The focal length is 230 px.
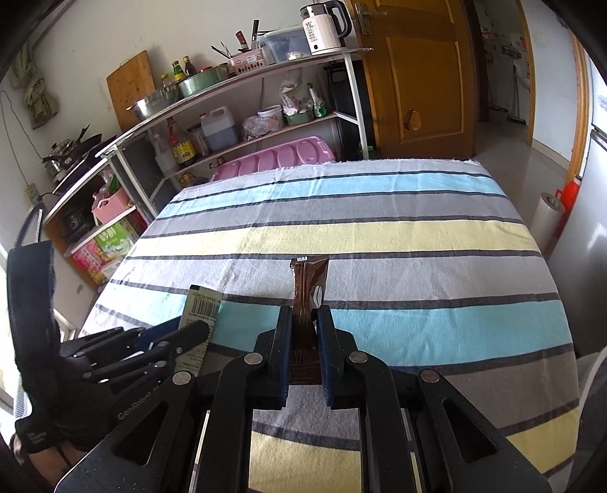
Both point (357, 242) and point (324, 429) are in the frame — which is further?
point (357, 242)

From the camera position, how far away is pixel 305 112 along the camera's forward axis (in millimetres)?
1004

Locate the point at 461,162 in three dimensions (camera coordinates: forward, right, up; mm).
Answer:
(276, 244, 142)

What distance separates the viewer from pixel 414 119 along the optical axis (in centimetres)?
96.5

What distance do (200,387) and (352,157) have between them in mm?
1303

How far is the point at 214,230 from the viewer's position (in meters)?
0.300

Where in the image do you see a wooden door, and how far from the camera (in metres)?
(417, 76), 0.797 metres

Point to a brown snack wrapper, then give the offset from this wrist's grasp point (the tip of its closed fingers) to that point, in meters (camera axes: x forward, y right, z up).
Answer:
[309,281], offset (0.005, 0.003, 0.022)

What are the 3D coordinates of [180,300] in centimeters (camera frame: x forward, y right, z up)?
(22.2, -13.0, -4.8)

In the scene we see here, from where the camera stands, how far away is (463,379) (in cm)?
10.9

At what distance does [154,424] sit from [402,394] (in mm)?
82

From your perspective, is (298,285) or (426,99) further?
(426,99)

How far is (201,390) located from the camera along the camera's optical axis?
0.217ft

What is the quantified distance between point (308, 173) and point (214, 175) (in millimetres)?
810

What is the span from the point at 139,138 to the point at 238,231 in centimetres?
111.0

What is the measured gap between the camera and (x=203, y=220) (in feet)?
1.077

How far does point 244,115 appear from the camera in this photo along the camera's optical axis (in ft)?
3.516

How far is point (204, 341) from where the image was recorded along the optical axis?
16.9 cm

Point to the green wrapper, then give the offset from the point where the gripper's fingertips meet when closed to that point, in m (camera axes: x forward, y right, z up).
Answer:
(201,305), offset (0.056, -0.088, -0.007)

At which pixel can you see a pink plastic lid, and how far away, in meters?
(273, 159), 0.924 meters

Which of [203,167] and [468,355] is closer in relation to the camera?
[468,355]
